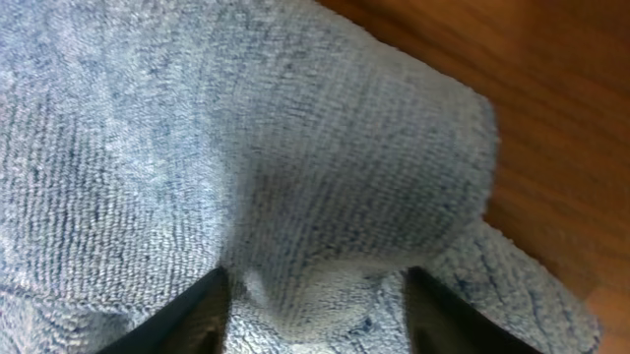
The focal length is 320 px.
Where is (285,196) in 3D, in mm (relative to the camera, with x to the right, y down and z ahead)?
(-7, 6, 86)

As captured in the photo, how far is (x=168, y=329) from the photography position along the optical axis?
0.197 ft

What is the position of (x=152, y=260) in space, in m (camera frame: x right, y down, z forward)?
(-0.047, 0.025, 0.094)

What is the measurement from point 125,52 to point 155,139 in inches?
0.86

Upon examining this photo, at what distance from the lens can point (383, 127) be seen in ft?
0.26

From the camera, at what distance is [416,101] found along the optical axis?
8.1 centimetres

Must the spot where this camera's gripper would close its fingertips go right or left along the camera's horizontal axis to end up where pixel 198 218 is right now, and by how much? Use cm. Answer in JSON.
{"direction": "left", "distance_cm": 3.2}

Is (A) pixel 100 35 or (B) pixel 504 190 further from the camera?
(B) pixel 504 190

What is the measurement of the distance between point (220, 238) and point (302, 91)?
0.05m

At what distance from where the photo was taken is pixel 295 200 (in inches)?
3.39

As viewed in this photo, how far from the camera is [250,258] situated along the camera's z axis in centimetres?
9.2

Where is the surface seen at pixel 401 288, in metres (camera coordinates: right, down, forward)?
(0.028, 0.035, 0.099)

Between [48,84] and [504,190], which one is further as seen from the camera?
[504,190]

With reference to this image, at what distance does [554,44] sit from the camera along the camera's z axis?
86 millimetres

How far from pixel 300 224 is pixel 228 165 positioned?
0.082ft

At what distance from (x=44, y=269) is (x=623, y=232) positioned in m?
0.18

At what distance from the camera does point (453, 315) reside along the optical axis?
0.212ft

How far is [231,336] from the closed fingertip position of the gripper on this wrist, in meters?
0.03

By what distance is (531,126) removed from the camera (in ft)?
0.31

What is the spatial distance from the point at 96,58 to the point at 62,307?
7.4cm

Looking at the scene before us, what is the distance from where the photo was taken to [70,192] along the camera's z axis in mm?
86

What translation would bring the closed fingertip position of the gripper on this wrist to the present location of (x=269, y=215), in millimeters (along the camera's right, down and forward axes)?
(-12, -24, -7)

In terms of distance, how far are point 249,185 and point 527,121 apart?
0.08 m
